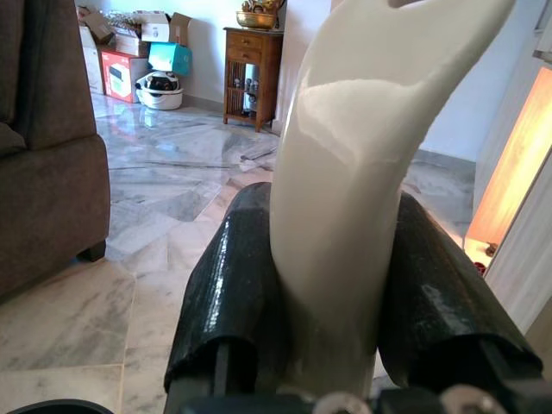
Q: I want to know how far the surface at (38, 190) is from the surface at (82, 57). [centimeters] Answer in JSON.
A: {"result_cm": 36.2}
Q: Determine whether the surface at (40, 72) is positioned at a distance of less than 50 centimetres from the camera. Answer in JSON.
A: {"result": false}
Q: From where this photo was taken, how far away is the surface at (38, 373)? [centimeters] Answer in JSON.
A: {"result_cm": 85.5}
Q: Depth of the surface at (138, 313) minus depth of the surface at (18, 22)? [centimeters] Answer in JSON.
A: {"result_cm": 23.1}
